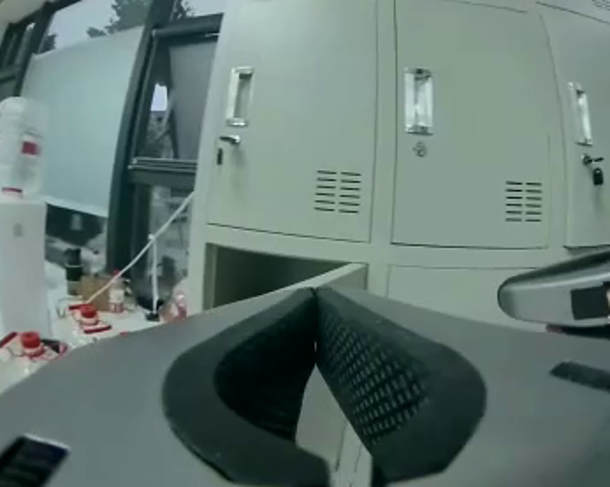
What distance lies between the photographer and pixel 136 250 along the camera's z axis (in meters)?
1.438

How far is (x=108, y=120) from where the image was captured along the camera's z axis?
4.399 feet

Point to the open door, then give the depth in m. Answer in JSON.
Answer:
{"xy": [333, 278], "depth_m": 0.332}

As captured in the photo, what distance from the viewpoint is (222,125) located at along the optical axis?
1.331 feet

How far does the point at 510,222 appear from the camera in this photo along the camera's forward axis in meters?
0.353

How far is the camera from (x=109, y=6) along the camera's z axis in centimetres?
124.1

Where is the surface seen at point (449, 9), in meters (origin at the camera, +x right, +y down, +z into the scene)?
(0.256, -0.383, 0.302)

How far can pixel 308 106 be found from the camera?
377mm

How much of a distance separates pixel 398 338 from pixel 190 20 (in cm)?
172.3

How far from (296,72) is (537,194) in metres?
0.441

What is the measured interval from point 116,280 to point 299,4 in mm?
1319

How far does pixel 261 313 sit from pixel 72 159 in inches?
84.74

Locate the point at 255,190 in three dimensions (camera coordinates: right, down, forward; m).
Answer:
(-0.079, -0.081, 0.414)

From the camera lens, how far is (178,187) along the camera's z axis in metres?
1.235

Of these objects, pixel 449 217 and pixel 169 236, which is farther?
pixel 169 236

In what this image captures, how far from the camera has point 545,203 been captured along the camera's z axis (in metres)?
0.336

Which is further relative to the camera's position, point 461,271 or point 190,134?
point 190,134

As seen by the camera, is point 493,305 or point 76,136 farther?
point 76,136
